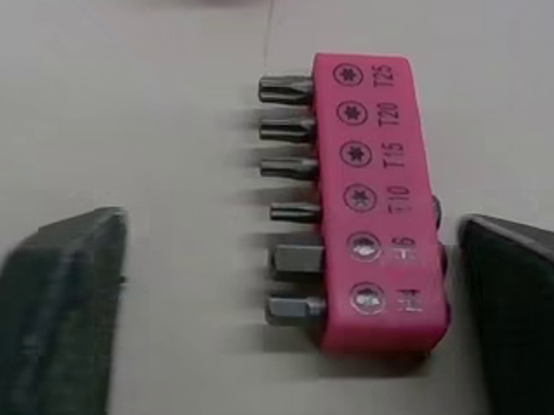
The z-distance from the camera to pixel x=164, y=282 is 9.7 cm.
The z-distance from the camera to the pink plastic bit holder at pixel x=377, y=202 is 9.6 cm.
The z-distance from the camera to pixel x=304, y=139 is 10.9 cm.
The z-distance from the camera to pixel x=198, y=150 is 11.1 cm.
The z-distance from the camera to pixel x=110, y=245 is 9.3 cm.
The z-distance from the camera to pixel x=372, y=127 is 10.3 cm.
